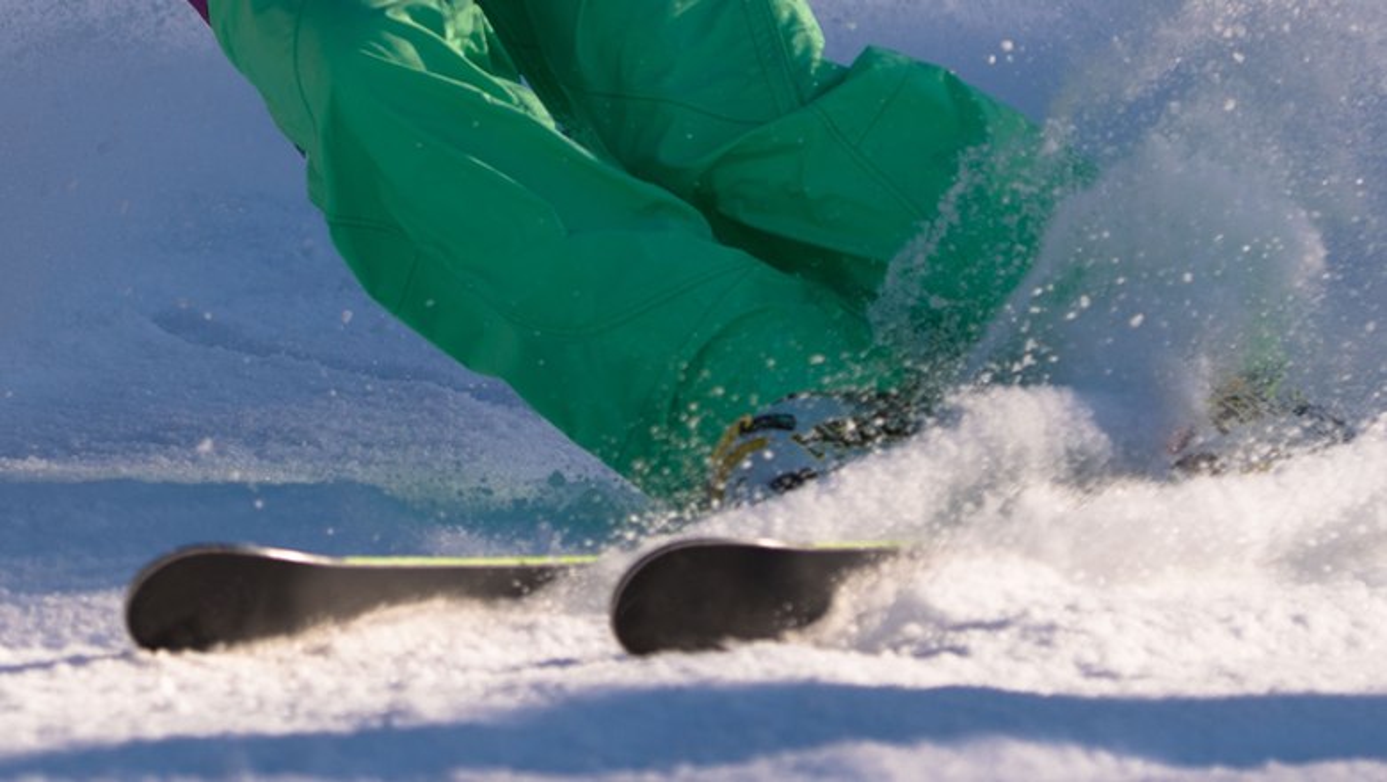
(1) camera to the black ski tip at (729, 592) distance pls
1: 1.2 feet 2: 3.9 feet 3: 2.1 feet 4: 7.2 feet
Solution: 4
